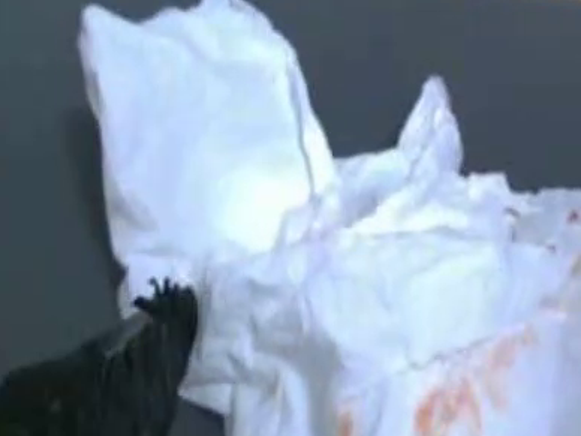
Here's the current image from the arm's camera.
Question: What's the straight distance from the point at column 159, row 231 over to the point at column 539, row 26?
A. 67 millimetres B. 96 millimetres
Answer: B. 96 millimetres

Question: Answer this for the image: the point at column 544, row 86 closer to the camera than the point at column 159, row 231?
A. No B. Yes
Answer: A. No

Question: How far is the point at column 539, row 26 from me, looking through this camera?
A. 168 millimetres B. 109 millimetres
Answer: A. 168 millimetres

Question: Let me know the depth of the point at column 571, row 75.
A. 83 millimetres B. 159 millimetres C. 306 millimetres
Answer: B. 159 millimetres

